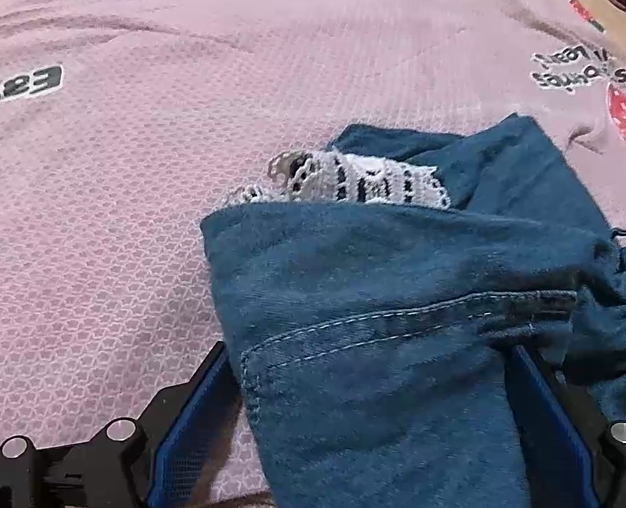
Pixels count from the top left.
**Depth to the spot at pixel x=78, y=263, please. Tell me briefly.**
Roughly 12.9 centimetres.

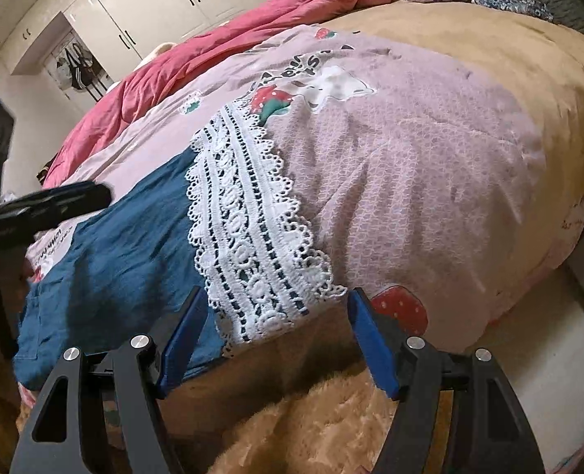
**Depth to the spot at pixel x=167, y=321, please. Tell me briefly.**
Roughly 8.1 centimetres.

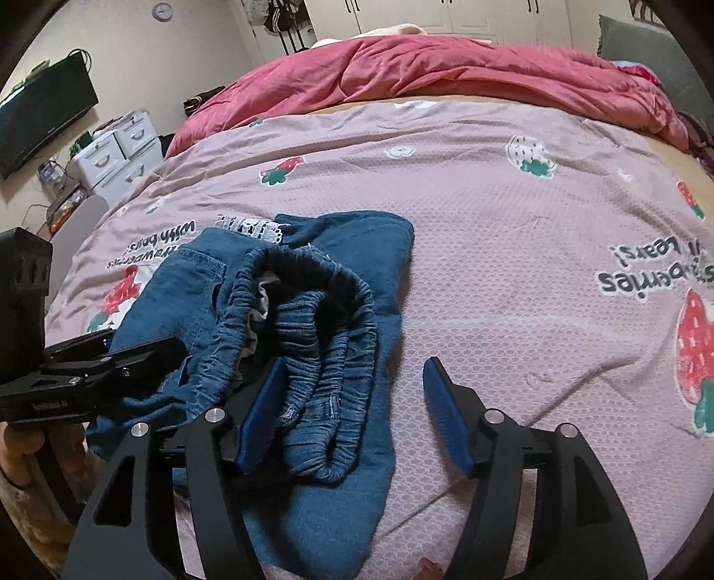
**Depth to the spot at pixel x=433, y=298, please. Tell me briefly.**
Roughly 16.0 centimetres.

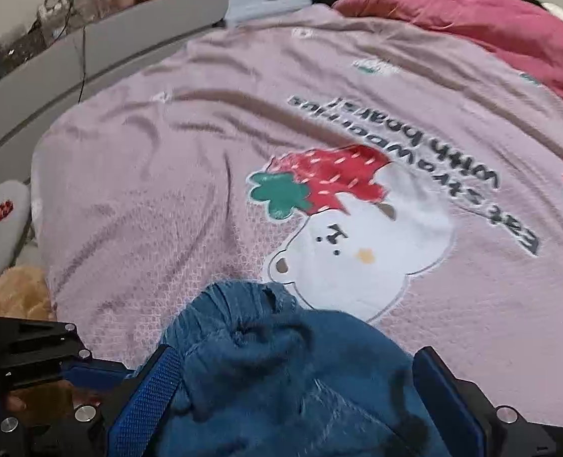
**Depth to the spot at pixel x=556, y=254, please. Tell me briefly.**
Roughly 17.4 centimetres.

